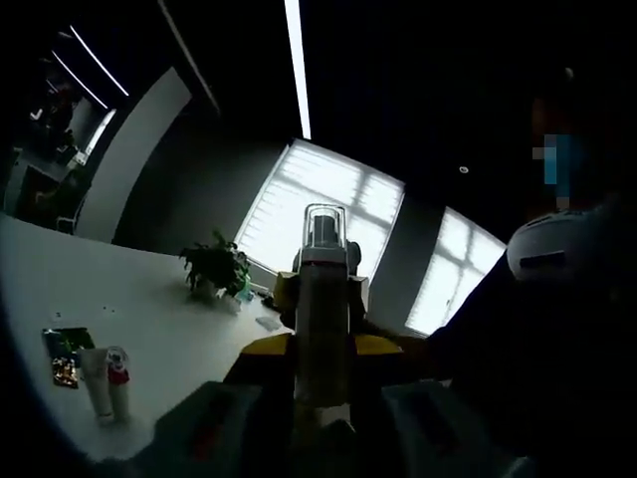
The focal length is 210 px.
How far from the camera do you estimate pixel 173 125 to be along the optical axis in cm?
224.8

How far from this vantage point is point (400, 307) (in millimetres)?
2408

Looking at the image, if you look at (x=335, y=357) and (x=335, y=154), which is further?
(x=335, y=154)

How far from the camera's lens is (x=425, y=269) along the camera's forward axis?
248.5 cm

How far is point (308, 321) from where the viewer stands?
105mm

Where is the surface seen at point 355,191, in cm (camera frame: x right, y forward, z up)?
(43.9, 268.9, 62.4)

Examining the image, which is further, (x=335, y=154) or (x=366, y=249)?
(x=335, y=154)

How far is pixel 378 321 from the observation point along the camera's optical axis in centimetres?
237.3

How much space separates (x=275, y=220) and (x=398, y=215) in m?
1.592

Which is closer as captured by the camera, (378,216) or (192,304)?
(192,304)

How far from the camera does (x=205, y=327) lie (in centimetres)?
70.0

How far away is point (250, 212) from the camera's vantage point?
2.562 metres

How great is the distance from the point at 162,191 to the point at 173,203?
0.263 metres

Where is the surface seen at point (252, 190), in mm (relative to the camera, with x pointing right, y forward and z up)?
(-922, 2612, 639)

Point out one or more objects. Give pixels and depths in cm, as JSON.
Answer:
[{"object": "bottle", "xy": [323, 299], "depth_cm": 10.9}, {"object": "white table", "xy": [149, 299], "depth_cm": 60.1}]

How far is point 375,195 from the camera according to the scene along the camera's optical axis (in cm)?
268.1

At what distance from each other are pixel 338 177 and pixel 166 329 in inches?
101.70

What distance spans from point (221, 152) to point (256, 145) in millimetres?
551
